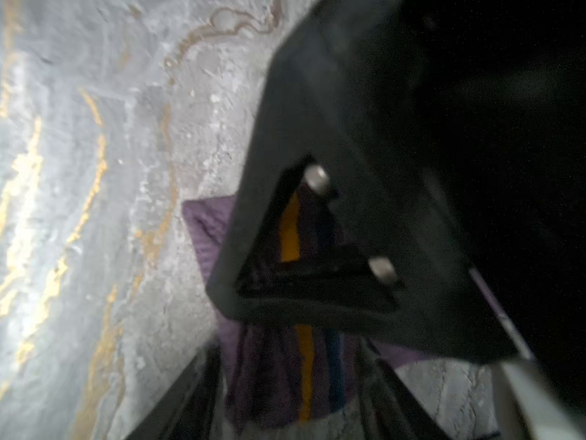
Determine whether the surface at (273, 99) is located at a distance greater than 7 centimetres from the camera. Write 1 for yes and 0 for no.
0
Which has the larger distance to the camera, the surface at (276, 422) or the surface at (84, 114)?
the surface at (276, 422)
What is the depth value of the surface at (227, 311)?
8.9 centimetres
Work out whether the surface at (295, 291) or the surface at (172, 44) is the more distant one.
the surface at (172, 44)
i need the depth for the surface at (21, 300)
7.4 centimetres
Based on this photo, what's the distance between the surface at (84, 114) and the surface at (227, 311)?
8.0 centimetres
